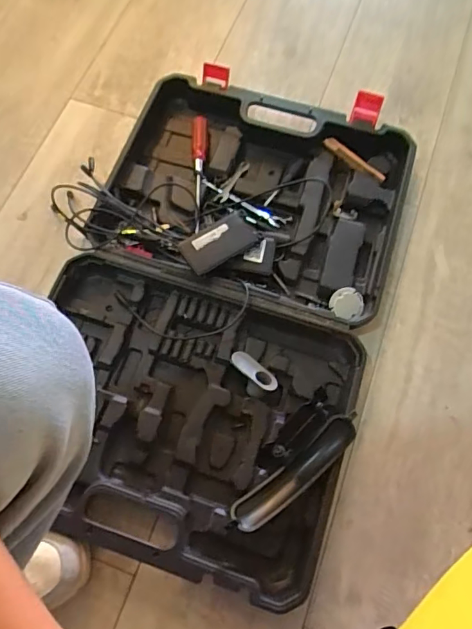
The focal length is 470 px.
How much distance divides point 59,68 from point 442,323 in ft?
2.33

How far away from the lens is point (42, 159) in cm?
72.1

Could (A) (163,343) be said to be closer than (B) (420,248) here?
Yes

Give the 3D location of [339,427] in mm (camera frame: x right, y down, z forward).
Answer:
(119, 130, 546)

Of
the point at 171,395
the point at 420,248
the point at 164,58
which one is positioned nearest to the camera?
the point at 171,395

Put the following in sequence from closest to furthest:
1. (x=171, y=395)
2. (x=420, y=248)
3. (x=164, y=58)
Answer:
(x=171, y=395) < (x=420, y=248) < (x=164, y=58)

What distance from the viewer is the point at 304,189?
0.68 metres

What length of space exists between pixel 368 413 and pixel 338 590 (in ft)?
0.67

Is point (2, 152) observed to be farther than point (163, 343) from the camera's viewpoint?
Yes

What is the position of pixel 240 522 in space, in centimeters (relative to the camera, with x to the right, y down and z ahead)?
(0.5, 22.5, 51.1)

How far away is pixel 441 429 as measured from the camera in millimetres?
594

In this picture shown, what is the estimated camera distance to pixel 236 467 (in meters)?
0.56

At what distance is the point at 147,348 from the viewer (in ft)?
2.01

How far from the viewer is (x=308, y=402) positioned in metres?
0.58

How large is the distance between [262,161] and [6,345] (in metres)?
0.58

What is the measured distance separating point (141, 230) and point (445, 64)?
0.59 meters

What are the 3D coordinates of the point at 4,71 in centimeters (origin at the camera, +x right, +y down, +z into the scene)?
(-36.7, -38.5, 74.7)

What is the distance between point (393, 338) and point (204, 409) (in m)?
0.27

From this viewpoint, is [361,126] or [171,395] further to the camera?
[361,126]

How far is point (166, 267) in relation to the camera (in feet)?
2.03

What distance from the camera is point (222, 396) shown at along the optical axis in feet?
1.95

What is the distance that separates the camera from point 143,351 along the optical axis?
24.60 inches

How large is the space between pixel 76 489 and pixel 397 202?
0.57 m
